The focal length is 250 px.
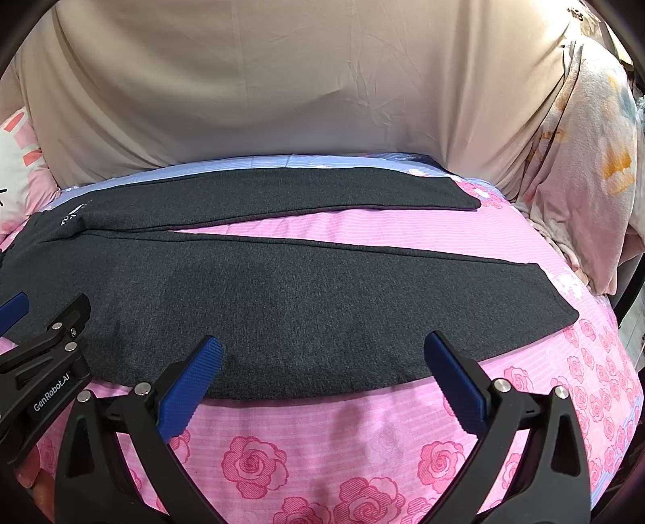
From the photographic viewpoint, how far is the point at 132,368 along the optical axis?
0.12 m

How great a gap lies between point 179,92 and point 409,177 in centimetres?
43.3

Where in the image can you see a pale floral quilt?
[585, 161]

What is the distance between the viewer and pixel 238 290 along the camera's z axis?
190 mm

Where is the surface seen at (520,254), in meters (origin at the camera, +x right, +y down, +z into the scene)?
(0.292, -0.010, 0.277)

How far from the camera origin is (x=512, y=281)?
0.737 feet

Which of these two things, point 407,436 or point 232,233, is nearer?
point 407,436

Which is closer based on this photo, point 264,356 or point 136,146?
point 264,356

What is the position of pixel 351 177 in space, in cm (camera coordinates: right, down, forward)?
(5.0, -13.7, 38.6)

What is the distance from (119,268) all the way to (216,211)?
0.14 meters

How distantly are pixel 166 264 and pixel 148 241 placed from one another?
0.06 metres

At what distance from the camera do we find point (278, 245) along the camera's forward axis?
24.0 centimetres

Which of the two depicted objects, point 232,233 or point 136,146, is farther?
point 136,146

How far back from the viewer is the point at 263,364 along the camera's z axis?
14.5cm

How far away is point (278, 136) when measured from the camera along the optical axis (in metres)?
0.41

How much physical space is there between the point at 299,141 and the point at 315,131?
0.126 feet

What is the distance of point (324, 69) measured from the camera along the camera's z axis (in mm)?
306

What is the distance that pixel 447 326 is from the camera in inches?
6.96
